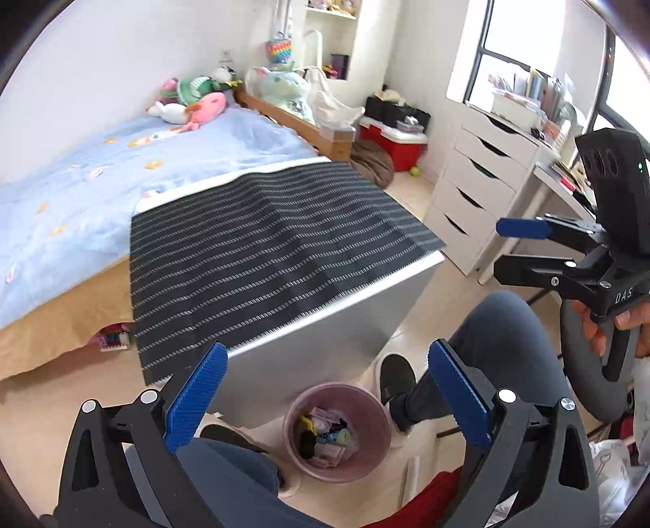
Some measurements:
Is the pink wastebasket near (337, 429) or is the spot at (167, 333) the farther one from the camera? Answer in JSON. Answer: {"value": "pink wastebasket near (337, 429)"}
Estimate how far the spot at (456, 366) lies from the pink wastebasket near (337, 429) in the physical scene. Answer in m. Answer in JSON. Answer: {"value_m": 0.581}
Less than 3m from the camera: is that where the spot at (426, 71) is? Answer in JSON. Answer: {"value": true}
I need to know which is nearer the camera, the spot at (456, 366) or the spot at (383, 417). Answer in JSON. Answer: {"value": "spot at (456, 366)"}
Next: the spot at (150, 368) or the spot at (252, 241), which is closer to the camera? Answer in JSON. Answer: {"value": "spot at (150, 368)"}
Depth reading at the spot at (226, 386)? Answer in m. Answer in JSON. Answer: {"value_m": 0.258}
